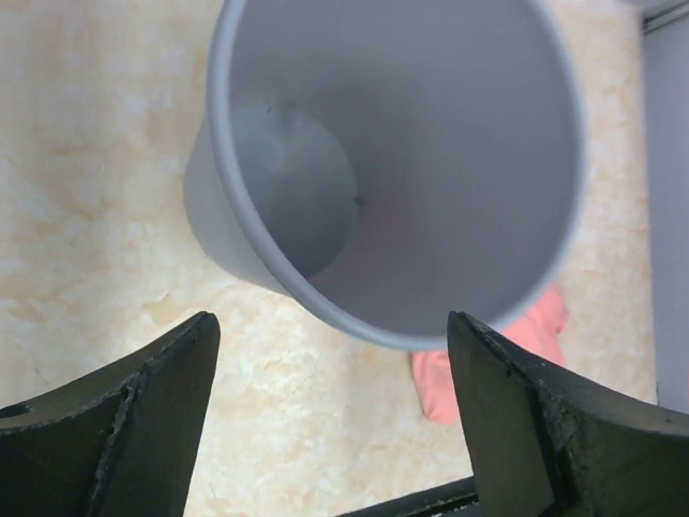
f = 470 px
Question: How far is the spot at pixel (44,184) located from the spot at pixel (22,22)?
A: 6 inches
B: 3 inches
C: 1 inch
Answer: A: 6 inches

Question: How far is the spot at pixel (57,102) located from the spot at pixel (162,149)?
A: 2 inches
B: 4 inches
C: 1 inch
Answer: B: 4 inches

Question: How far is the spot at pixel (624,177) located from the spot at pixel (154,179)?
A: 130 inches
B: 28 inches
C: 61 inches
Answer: B: 28 inches

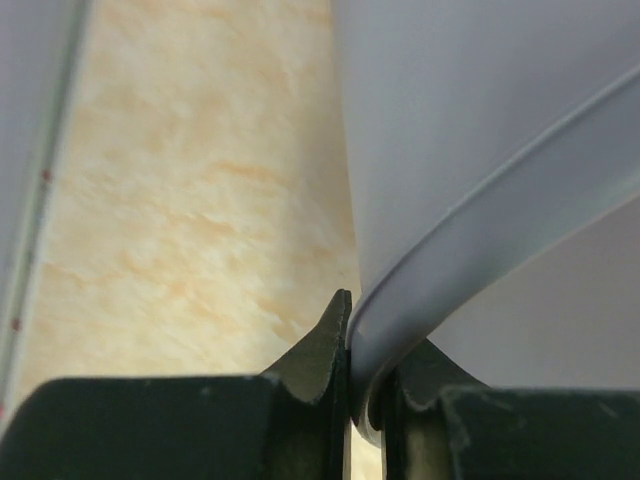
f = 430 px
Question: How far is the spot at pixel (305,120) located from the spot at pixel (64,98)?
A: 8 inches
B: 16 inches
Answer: A: 8 inches

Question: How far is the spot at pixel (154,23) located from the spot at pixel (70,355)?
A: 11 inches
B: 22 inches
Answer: A: 11 inches

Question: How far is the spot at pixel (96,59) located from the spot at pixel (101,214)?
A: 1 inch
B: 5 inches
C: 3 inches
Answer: B: 5 inches

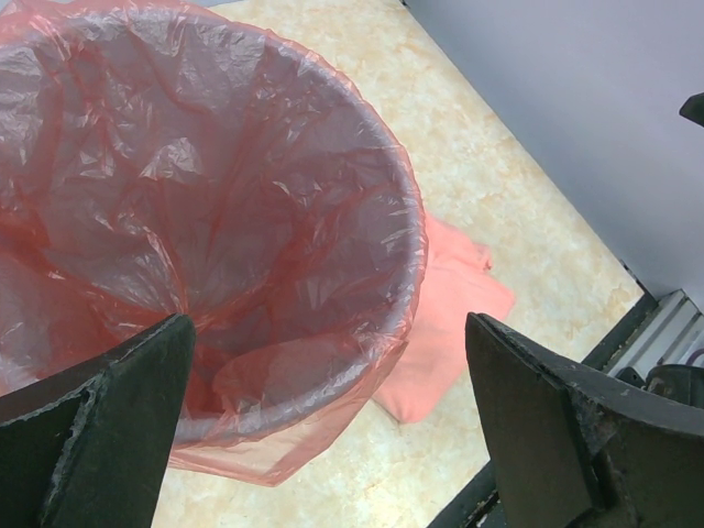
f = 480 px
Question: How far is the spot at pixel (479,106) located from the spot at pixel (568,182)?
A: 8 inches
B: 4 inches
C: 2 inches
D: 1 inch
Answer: A: 8 inches

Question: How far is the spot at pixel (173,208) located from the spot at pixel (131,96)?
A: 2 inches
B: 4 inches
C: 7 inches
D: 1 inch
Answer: B: 4 inches

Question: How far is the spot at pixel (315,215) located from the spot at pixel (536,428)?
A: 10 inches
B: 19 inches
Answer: A: 10 inches

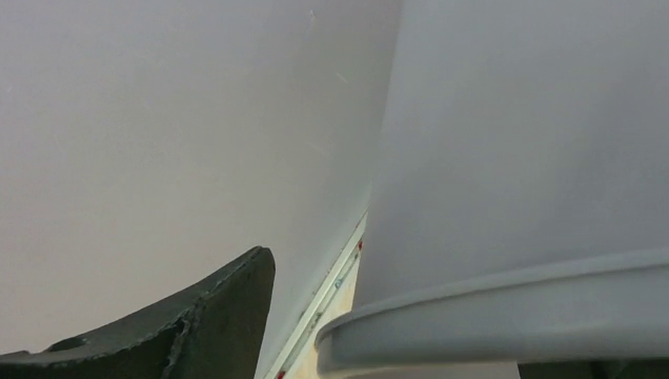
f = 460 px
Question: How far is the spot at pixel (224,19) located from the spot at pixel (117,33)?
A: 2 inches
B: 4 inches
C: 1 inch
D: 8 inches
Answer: A: 2 inches

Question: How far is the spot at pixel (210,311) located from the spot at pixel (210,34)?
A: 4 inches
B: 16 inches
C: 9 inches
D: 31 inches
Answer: C: 9 inches

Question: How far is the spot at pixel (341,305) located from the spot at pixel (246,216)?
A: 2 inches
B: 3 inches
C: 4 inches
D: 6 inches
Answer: C: 4 inches

